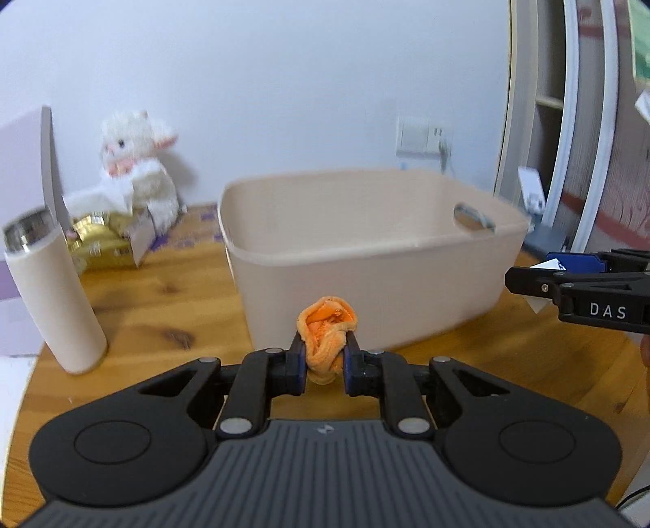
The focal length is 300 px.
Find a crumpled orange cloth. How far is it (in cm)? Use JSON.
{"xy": [327, 333], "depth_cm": 13.2}
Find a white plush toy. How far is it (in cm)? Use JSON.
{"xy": [139, 162], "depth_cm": 41.7}
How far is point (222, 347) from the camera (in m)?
0.267
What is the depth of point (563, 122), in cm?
57.3
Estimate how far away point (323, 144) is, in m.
0.622
